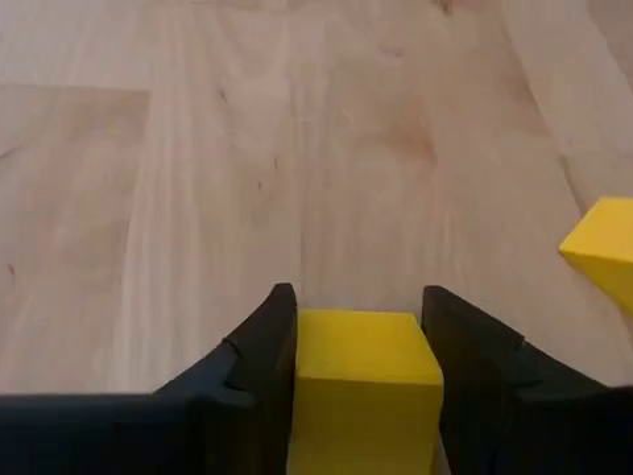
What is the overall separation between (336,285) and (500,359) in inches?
2.08

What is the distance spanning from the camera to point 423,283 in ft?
0.388

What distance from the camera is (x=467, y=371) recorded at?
76mm

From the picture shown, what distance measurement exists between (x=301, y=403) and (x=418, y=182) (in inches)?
3.10

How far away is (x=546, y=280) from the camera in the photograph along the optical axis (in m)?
0.122

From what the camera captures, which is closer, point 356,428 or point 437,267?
point 356,428

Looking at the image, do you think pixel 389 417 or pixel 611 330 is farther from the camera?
pixel 611 330

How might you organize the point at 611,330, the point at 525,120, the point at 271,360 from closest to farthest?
the point at 271,360
the point at 611,330
the point at 525,120

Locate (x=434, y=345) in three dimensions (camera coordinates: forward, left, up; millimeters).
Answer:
(90, -25, -23)

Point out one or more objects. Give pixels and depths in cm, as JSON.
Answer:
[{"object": "small yellow block", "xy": [364, 370], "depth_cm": 8.6}]

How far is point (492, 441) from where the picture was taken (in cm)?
6.8

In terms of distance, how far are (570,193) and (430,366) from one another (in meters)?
0.087

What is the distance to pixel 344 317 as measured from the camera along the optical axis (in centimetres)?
10.1

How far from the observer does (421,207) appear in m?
0.130

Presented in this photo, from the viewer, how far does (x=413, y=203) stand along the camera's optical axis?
130mm

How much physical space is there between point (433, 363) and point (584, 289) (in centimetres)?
6.3

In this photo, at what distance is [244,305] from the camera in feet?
0.359

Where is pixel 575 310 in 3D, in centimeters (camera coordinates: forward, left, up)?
(11.8, -7.2, -2.0)
